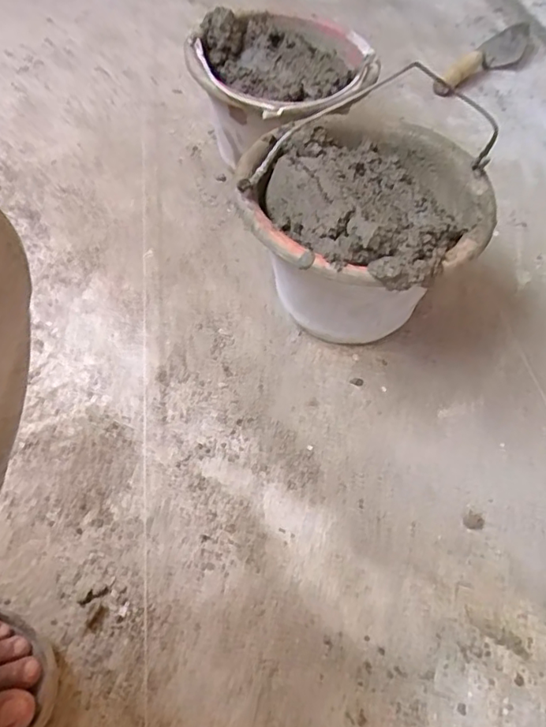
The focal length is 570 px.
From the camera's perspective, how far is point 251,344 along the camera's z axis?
0.645 m

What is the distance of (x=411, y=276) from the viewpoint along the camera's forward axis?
0.488m

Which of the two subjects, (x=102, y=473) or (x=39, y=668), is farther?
(x=102, y=473)

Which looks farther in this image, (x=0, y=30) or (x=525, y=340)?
(x=0, y=30)

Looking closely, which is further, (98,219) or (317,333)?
(98,219)

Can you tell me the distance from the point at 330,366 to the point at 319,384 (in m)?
0.027

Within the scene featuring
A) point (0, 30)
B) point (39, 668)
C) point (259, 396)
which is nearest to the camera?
point (39, 668)

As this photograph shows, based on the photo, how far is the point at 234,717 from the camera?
0.425 meters

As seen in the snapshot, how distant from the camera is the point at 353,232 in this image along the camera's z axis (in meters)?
0.498

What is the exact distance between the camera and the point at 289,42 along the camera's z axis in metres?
0.857

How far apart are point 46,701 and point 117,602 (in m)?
0.082

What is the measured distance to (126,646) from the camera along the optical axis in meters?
0.451

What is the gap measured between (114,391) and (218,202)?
352 millimetres

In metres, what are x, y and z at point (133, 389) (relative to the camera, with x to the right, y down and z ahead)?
(-0.146, 0.027, 0.598)

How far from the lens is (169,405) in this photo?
23.22 inches

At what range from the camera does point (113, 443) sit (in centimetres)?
55.9

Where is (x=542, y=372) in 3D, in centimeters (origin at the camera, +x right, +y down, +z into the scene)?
(30.3, 1.0, 64.2)

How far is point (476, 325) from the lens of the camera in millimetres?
673

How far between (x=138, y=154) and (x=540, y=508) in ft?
2.381

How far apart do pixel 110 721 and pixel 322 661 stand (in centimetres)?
16.3

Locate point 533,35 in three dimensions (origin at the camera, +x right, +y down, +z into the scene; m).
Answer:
(0.481, -0.606, 1.052)

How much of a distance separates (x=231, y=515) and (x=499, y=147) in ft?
2.298

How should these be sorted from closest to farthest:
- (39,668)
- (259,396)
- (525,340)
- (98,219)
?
(39,668)
(259,396)
(525,340)
(98,219)
